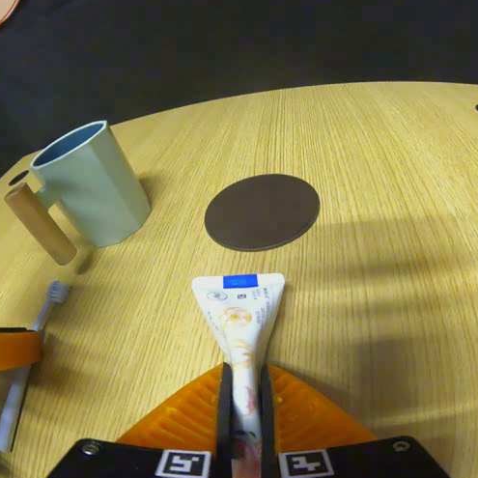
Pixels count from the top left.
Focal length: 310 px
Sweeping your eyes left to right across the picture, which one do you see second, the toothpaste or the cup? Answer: The toothpaste
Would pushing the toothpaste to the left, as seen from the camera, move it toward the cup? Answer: Yes
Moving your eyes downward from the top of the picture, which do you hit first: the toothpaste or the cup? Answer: The cup
